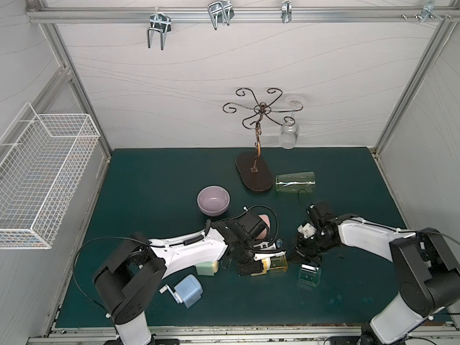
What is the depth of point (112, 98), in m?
1.060
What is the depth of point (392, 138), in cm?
118.8
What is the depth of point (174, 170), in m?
1.189
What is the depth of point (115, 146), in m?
1.257
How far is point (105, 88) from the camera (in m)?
1.037
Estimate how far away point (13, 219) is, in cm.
65.2
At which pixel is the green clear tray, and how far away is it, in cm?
(309, 274), 89.6 cm
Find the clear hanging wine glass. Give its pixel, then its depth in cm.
(290, 133), 101.3 cm
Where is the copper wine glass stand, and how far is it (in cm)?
(253, 166), 113.5 cm
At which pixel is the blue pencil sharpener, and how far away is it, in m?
(188, 292), 0.781 m
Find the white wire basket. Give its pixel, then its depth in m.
(21, 195), 0.697 m
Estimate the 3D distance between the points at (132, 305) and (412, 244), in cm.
48.3
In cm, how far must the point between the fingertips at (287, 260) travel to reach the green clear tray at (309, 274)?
7.9
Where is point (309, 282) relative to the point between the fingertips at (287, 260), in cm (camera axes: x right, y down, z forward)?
6.1, 5.7, -3.3
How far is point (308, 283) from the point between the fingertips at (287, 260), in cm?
9.2
